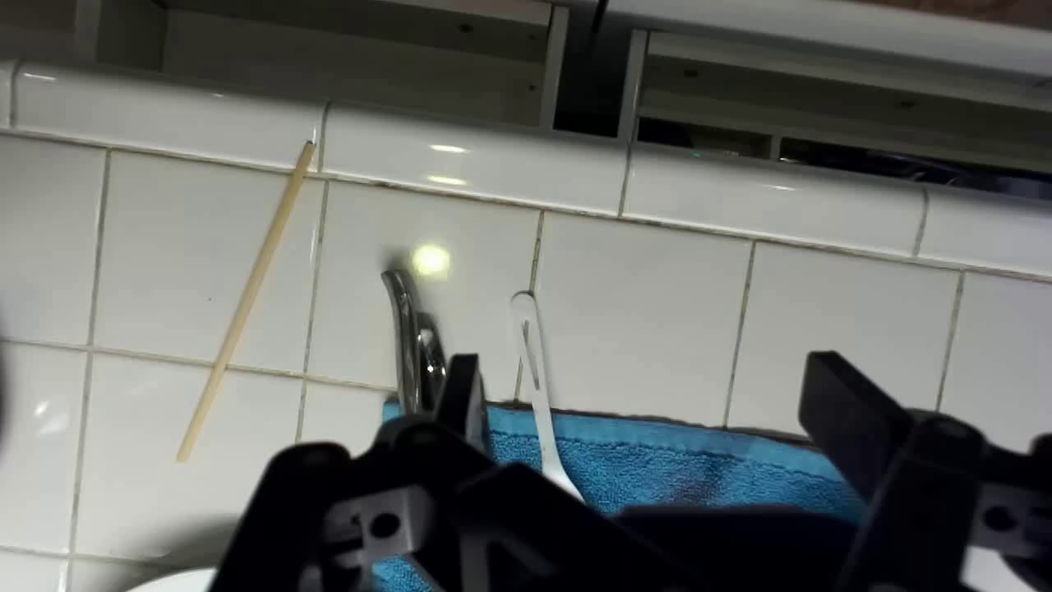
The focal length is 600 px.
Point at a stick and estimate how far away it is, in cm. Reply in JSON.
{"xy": [293, 183], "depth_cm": 30.6}
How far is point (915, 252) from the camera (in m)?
0.309
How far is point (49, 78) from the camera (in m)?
0.302
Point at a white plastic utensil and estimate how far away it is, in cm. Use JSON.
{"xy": [523, 305], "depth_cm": 31.0}
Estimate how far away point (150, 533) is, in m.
0.318
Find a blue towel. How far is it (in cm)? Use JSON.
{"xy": [641, 463], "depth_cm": 31.4}
